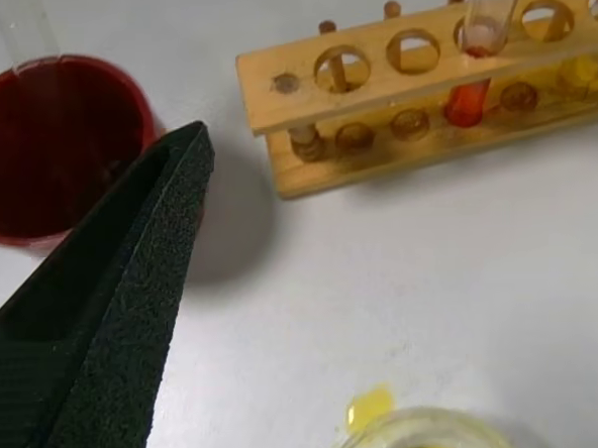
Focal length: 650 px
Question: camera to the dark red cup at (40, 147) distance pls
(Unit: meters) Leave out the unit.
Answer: 0.316

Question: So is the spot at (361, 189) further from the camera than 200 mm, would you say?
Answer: yes

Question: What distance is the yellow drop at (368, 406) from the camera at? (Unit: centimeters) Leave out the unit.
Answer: 30.9

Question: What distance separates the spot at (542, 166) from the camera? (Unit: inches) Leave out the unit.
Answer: 12.9

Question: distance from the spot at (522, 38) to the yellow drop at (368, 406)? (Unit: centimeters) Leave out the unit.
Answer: 18.0

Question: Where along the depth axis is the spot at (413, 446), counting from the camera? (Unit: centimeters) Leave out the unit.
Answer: 29.5

